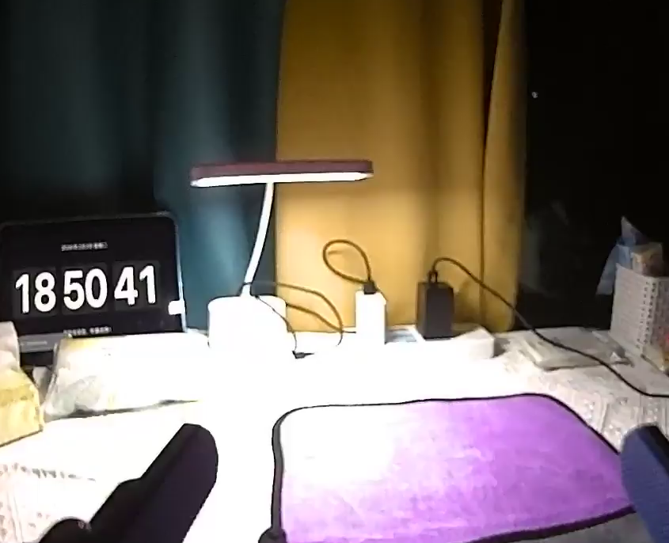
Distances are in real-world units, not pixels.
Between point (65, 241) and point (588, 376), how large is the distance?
2.179 ft

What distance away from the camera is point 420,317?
0.60 meters

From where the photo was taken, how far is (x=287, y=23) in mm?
535

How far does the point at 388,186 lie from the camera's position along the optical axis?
593 mm

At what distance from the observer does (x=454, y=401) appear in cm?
47.6

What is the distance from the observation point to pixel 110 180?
0.60 m

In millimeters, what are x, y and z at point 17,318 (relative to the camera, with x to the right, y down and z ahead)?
(-385, 50, 490)

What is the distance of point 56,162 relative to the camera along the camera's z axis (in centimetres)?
57.0

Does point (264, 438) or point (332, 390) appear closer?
point (264, 438)

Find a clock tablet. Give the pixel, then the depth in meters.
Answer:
(90, 277), 0.540 meters

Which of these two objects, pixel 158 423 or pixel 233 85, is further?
pixel 233 85

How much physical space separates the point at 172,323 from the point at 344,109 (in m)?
0.33

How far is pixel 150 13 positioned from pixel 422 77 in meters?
0.36

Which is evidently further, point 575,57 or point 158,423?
point 575,57

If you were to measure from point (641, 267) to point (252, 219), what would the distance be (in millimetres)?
520

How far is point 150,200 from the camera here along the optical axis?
610 mm

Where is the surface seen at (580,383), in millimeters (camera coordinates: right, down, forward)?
(286, 132, 507)

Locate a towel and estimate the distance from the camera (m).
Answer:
[450,479], 0.352 m

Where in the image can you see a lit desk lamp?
[280,174]

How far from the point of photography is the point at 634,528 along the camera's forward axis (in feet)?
0.84
